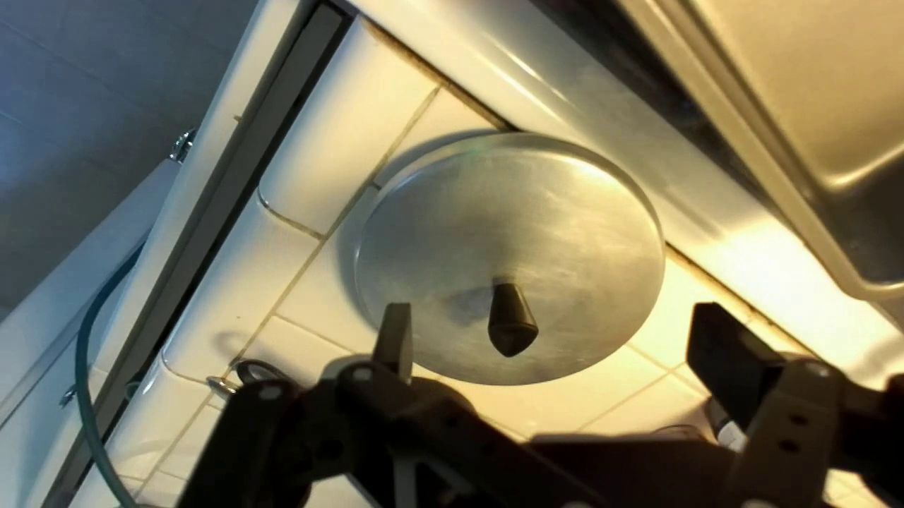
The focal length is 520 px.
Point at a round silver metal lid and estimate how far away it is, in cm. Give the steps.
Position in the image: (513, 210)
Opposite edges: (356, 258), (664, 258)
Size in the image = 664 - 356 = 308 px
Actual size ≈ 14.5 cm
Depth = focal length × actual size / size in the image = 520 × 14.5 / 308 = 24.5 cm
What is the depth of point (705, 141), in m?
0.237
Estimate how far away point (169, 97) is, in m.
1.156
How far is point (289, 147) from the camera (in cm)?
24.0
